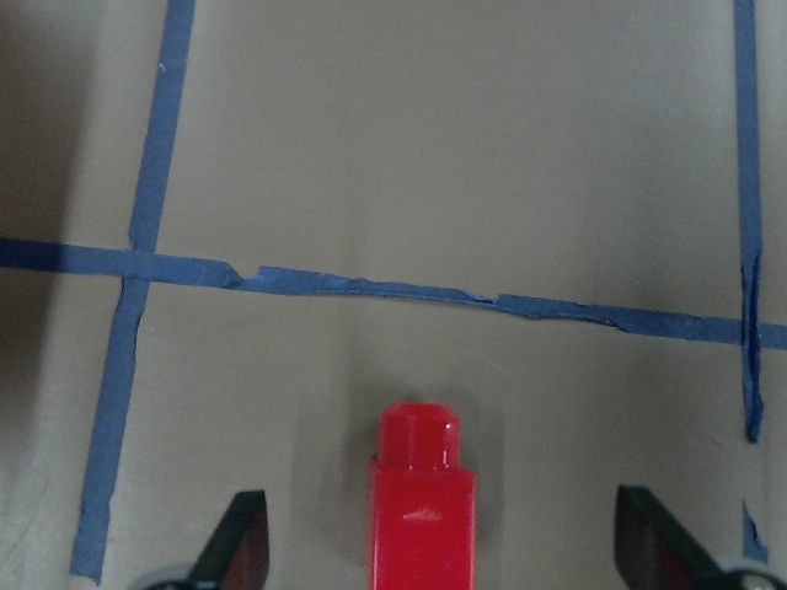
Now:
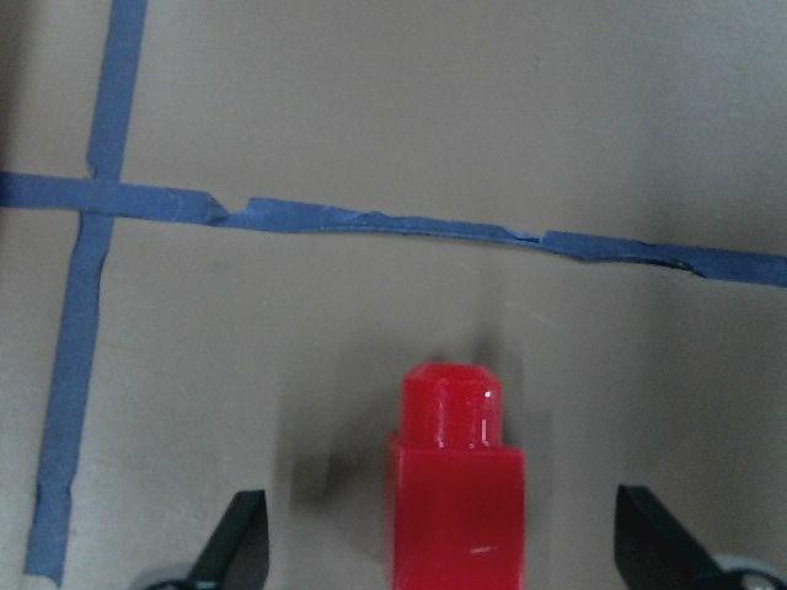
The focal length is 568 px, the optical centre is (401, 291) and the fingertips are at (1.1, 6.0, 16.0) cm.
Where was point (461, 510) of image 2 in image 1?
[426, 520]
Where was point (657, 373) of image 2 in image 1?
[588, 410]
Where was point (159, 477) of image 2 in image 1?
[182, 494]
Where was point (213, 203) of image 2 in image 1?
[230, 271]
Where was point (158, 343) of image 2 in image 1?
[183, 385]
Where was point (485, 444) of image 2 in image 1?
[446, 467]
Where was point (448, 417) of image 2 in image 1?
[416, 445]
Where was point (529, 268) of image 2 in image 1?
[484, 324]
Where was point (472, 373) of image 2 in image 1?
[437, 410]
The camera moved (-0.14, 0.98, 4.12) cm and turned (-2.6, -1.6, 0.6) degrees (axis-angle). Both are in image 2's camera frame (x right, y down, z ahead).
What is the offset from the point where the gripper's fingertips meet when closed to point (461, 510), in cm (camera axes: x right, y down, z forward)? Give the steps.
In image 1: (426, 520)
Lens distortion: small
Without the rotation = (426, 520) rotated by (2.6, 1.6, -0.6) degrees = (444, 491)
Disparity in y = 491 - 510 = -19 px
Pixels from centre = 491 - 291 = 200 px
Depth = (focal length * move down - pixels from centre * move ahead) / disparity = (568 * 0.98 - 200 * 4.12) / (-19) = (556.64 - 824) / (-19) = -267.36 / (-19) = 14.1 cm
Right of the camera = (x - centre x) * depth / focal length = (461 - 401) * 14.1 / 568 = 1.5 cm
Down from the camera = (y - centre y) * depth / focal length = (510 - 291) * 14.1 / 568 = 5.4 cm
From the fingertips = (right, down, depth) - fingertips = (1.5, 5.4, 14.1) - (1.1, 6.0, 16.0) = (0.4, -0.6, -1.9) cm
Is that point where the fingertips would close? yes
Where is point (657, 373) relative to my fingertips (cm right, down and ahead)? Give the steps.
In image 1: (588, 410)
Lens distortion: small
Without the rotation = (588, 410) rotated by (2.6, 1.6, -0.6) degrees = (605, 382)
Disparity in x = 605 - 657 = -52 px
Pixels from centre = 605 - 401 = 204 px
Depth = (focal length * move right - pixels from centre * move ahead) / disparity = (568 * (-0.14) - 204 * 4.12) / (-52) = (-79.52 - 840.48) / (-52) = -920 / (-52) = 17.7 cm
Right of the camera = (x - centre x) * depth / focal length = (657 - 401) * 17.7 / 568 = 8.0 cm
Down from the camera = (y - centre y) * depth / focal length = (373 - 291) * 17.7 / 568 = 2.6 cm
From the fingertips = (right, down, depth) - fingertips = (8.0, 2.6, 17.7) - (1.1, 6.0, 16.0) = (6.9, -3.4, 1.7) cm
Is that point where the fingertips would close? no
